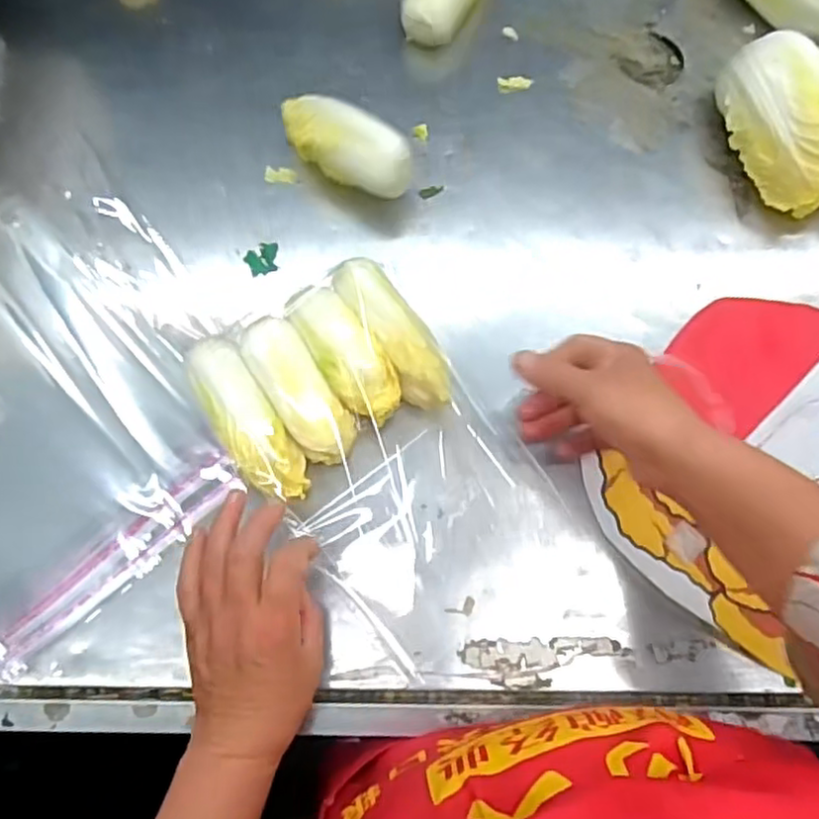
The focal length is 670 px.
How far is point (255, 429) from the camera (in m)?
0.457
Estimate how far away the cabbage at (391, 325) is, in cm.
49.8
